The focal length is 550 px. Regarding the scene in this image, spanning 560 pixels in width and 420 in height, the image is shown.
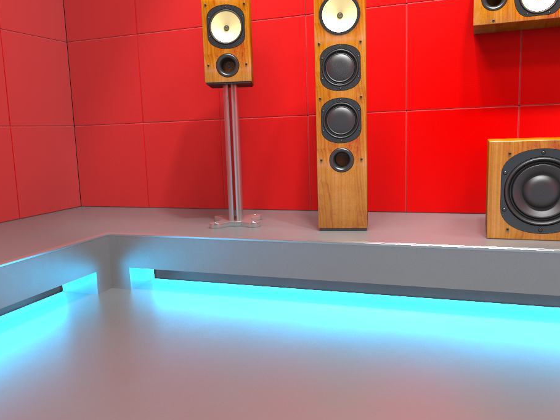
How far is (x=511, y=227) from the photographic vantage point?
2.02 metres

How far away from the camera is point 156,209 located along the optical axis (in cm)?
318

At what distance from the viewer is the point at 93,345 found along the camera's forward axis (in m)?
1.77

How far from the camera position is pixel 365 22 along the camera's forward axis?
216cm

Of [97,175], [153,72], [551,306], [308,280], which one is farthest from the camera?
[97,175]

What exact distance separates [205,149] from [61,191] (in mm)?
938

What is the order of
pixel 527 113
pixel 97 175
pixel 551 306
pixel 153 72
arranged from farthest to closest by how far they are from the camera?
pixel 97 175
pixel 153 72
pixel 527 113
pixel 551 306

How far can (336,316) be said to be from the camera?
1990 mm

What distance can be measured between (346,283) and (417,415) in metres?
1.01

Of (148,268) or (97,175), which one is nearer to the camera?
(148,268)

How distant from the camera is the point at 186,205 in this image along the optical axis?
3.16 metres

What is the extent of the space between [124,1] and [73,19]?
1.21 feet

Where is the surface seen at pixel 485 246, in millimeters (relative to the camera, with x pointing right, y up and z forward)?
(720, -126, 1928)

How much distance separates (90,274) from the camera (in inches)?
92.7

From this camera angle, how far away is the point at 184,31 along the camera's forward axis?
9.87ft

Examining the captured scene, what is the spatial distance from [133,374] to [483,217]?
5.70ft

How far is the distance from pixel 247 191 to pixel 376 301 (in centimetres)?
113

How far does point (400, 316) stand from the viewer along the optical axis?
1.97 m

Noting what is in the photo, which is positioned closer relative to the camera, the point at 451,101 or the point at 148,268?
the point at 148,268

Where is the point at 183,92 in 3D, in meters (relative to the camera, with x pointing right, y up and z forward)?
(-0.54, 0.66, 3.06)

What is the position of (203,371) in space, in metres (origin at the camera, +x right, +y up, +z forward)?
(-0.22, -0.46, 1.55)

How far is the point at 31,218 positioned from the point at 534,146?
247cm

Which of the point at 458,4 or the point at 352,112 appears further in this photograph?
the point at 458,4
